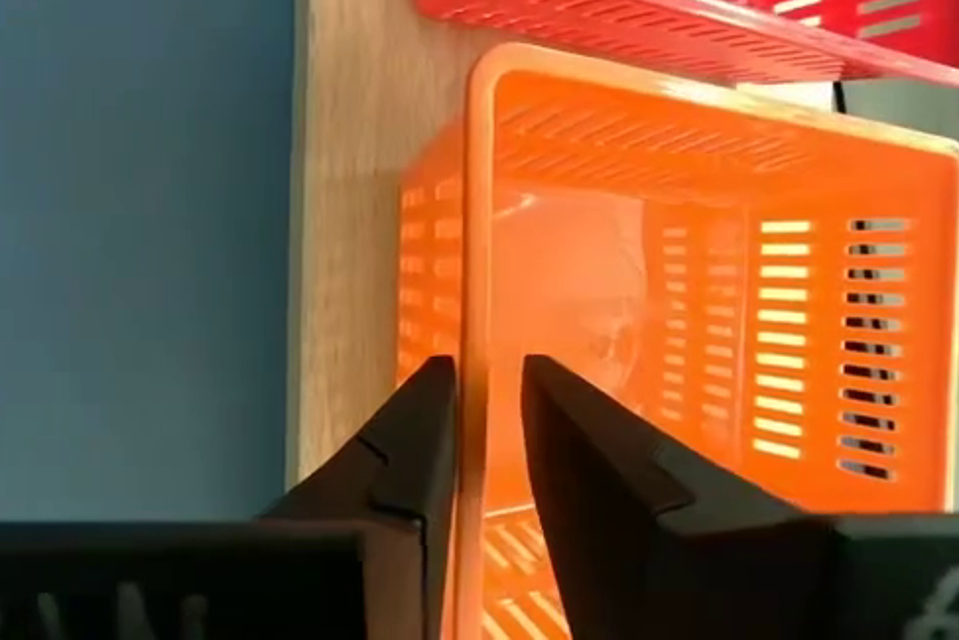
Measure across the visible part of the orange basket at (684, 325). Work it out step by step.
Real size ≈ 14.4 cm
Opposite edges: (397, 338), (956, 357)
Apparent size = sqrt((956 - 397)^2 + (357 - 338)^2) = 559 px
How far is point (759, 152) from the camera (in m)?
0.15
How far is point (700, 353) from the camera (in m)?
0.21
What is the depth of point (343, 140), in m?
0.16
